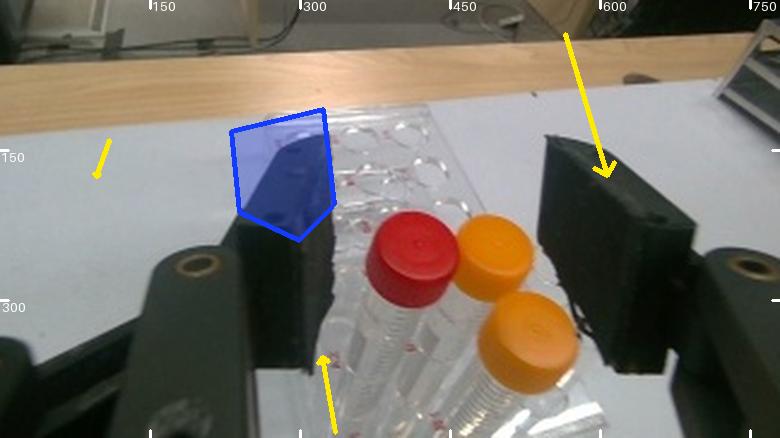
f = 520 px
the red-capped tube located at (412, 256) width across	0.7 in
